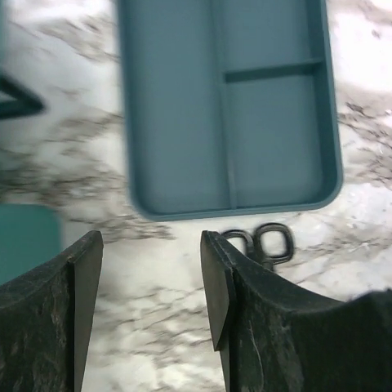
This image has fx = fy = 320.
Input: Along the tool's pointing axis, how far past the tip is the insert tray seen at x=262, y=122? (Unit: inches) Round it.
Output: 5
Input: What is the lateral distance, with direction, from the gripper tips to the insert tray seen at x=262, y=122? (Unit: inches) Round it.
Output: right by 3
